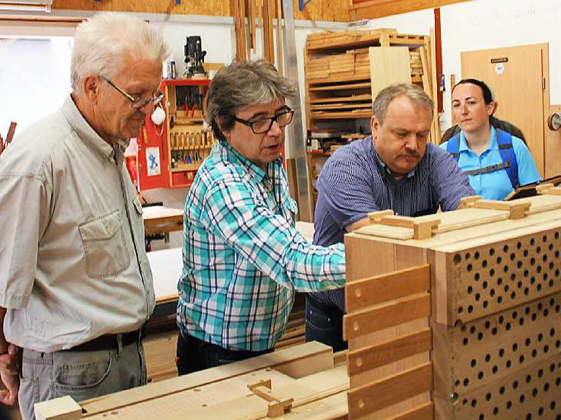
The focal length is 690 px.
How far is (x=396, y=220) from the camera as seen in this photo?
1333 mm

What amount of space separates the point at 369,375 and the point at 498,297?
11.7 inches

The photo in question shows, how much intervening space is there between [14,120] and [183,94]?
5.30 ft

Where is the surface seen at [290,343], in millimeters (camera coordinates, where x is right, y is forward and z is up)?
(54, 3787, -737)

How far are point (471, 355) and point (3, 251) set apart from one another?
1.11m

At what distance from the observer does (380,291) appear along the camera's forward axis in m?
1.15

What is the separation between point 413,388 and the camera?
3.97ft

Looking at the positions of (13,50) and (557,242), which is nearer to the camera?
(557,242)

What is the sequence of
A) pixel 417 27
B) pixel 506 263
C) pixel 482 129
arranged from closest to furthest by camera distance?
1. pixel 506 263
2. pixel 482 129
3. pixel 417 27

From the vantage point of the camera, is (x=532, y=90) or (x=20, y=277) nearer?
(x=20, y=277)

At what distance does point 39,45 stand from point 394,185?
17.8 feet

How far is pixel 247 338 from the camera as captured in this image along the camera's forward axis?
1867 mm

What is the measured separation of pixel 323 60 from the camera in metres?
7.87

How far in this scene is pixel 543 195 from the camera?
5.69 feet

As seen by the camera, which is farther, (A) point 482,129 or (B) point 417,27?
(B) point 417,27

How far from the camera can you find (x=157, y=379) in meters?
3.17

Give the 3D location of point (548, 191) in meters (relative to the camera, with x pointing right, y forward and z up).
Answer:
(0.68, 1.74, 0.05)

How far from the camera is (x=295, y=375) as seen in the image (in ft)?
5.90

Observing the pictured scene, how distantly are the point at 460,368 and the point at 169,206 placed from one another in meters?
6.14

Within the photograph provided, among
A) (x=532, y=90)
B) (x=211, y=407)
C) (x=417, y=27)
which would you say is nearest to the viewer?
(x=211, y=407)

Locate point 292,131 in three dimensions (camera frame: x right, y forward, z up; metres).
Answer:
(0.14, 7.98, 0.91)

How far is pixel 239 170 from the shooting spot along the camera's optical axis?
1.83m

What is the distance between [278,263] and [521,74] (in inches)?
215
